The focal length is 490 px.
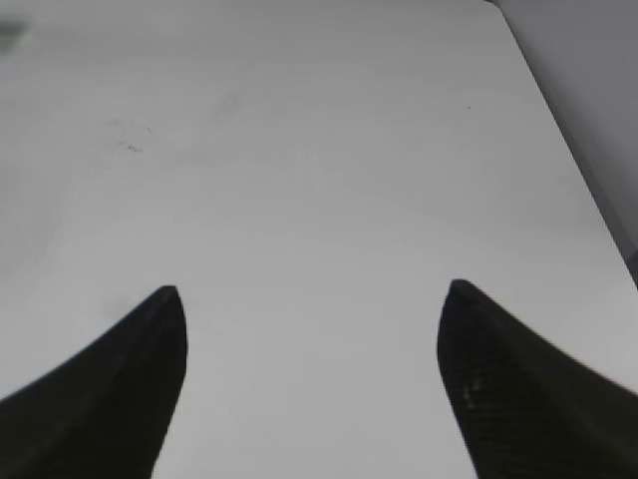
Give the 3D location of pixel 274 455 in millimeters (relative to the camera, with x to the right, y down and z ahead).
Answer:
(-27, 138, 290)

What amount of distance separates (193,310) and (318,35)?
358 millimetres

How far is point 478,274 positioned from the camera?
37.5 cm

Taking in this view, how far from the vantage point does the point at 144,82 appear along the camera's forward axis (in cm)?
48.7

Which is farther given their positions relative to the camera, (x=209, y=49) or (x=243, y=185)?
(x=209, y=49)

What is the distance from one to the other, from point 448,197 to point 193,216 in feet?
0.70

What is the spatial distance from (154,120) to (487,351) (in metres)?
0.42

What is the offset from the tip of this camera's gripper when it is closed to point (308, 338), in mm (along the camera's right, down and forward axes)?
(-7, 55, 214)

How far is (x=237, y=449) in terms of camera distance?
29.0 centimetres

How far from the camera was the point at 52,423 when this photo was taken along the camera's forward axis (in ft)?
0.22

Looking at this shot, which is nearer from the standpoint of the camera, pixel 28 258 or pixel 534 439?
pixel 534 439

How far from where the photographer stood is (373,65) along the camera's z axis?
527 millimetres

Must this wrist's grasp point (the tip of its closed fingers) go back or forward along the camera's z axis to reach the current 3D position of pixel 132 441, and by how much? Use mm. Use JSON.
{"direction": "back", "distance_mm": 33}

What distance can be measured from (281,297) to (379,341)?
7.5 centimetres

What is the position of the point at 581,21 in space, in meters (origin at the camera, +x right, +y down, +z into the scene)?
(0.260, -0.200, 0.493)

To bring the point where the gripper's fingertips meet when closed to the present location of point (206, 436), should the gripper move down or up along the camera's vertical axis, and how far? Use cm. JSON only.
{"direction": "down", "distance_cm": 10.3}

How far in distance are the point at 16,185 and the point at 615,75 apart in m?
0.53

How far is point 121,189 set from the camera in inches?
15.90

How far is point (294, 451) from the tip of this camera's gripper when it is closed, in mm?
204

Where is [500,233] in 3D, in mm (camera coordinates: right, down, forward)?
(146, 9, 400)

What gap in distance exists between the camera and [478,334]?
0.324ft

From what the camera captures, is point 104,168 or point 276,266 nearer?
point 276,266

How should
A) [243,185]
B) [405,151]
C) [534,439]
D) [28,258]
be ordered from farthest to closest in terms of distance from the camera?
[405,151]
[243,185]
[28,258]
[534,439]

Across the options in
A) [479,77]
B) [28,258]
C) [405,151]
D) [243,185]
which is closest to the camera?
[28,258]

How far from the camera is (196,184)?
1.351ft

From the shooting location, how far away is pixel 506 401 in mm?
88

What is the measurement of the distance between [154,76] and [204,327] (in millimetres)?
284
